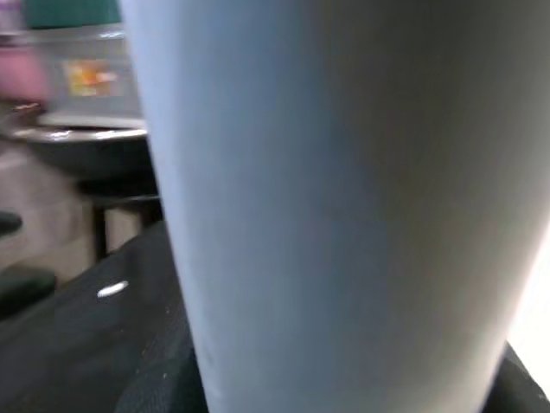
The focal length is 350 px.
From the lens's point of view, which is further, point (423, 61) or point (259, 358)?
point (259, 358)

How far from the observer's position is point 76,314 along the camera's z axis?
271mm

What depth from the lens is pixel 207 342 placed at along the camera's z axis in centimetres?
6.4

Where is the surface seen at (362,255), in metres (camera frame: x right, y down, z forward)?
(0.012, 0.007, 0.049)

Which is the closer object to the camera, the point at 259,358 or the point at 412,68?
the point at 412,68

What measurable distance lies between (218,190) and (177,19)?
22 mm

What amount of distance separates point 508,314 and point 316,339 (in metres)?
0.03

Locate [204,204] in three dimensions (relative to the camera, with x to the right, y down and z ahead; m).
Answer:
(-0.011, 0.000, 0.053)

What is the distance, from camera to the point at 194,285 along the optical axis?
61 millimetres

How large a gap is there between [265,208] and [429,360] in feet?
0.12

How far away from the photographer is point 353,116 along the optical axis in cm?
4.2

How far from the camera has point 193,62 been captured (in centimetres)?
4.4

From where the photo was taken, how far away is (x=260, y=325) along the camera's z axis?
0.190 ft

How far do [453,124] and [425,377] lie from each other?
0.137ft

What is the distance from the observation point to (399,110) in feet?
0.14

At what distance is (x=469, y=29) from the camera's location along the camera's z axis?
0.123 ft

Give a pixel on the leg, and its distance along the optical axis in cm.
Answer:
[345,208], 4.6 cm
